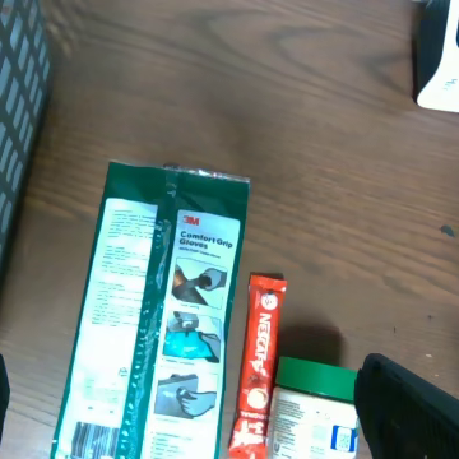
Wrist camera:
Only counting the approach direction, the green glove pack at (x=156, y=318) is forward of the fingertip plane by 21.9 cm.
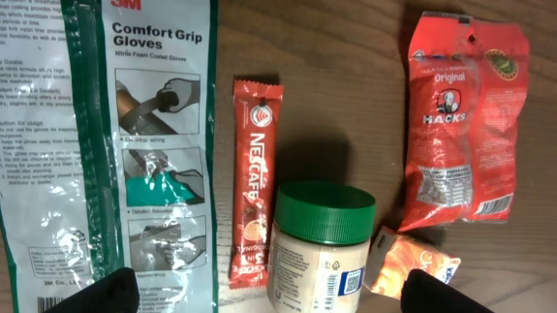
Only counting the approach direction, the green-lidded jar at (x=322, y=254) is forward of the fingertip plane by 7.6 cm.
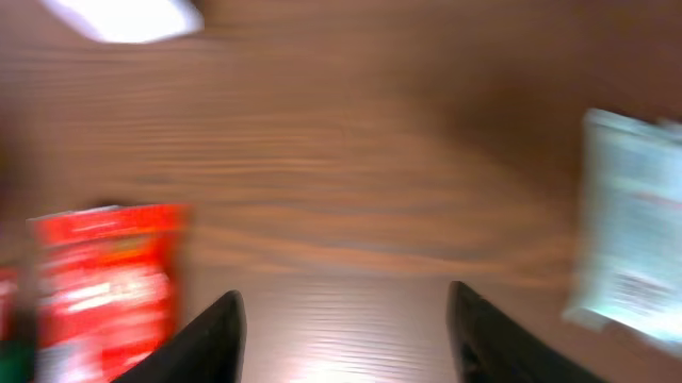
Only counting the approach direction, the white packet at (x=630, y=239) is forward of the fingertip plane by 11.2 cm.
